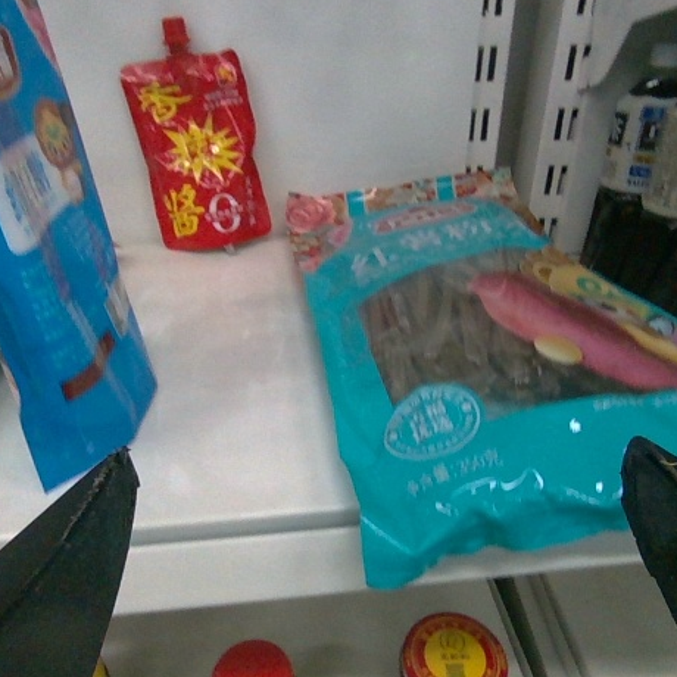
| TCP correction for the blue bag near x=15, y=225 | left 0.117 m, up 0.000 m |
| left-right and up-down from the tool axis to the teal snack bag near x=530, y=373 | right 0.084 m, down 0.071 m |
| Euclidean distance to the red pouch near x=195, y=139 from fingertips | 0.434 m |
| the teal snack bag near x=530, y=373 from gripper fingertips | 0.179 m |
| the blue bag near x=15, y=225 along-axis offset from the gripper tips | 0.130 m |
